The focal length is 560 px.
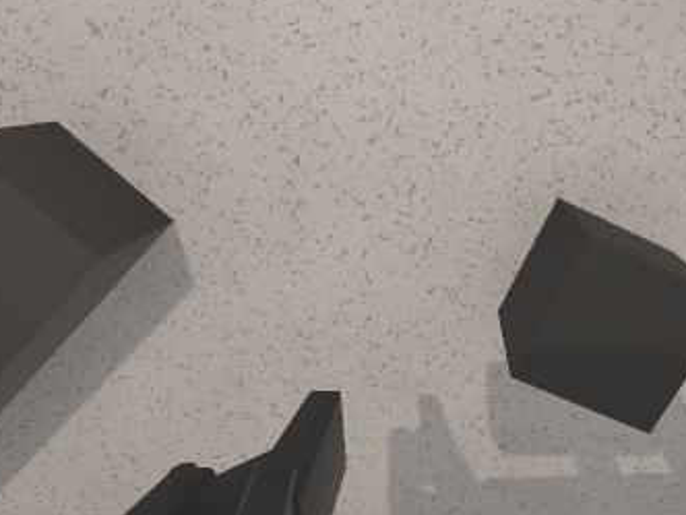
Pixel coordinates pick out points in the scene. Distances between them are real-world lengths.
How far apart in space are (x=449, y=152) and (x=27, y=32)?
15.4 cm

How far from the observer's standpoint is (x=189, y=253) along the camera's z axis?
241 mm

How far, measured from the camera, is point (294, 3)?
0.666 feet

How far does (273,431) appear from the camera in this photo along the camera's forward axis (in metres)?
0.262

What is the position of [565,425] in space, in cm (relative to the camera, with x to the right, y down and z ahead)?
(10.0, 7.5, 23.5)

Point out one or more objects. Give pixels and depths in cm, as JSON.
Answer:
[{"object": "block", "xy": [608, 317], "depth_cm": 16.2}]

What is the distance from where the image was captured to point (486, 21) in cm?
19.1

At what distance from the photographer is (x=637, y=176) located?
19.6cm

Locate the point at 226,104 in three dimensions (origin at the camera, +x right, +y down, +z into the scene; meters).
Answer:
(-0.040, -0.057, 0.219)

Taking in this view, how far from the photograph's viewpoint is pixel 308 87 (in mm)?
211

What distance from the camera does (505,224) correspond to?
0.212 m

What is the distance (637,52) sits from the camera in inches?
7.21
